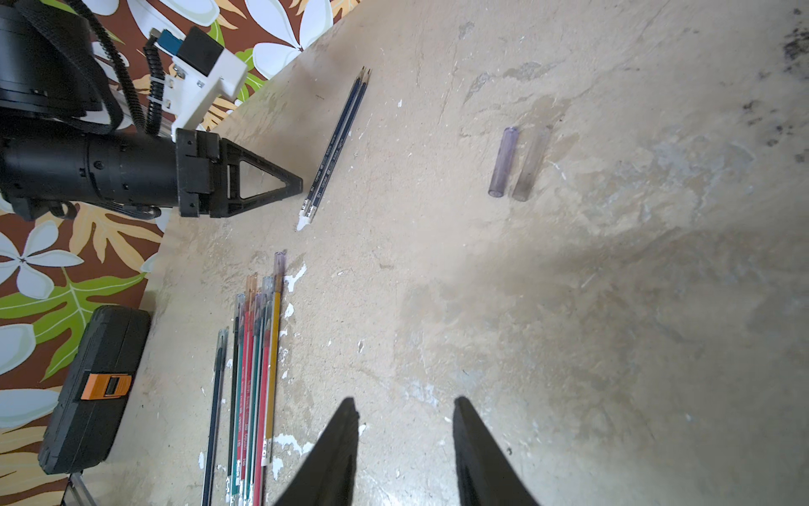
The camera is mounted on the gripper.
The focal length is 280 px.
measured fingertip distance to the ribbed hose at pixel (x=153, y=57) = 31.8 cm
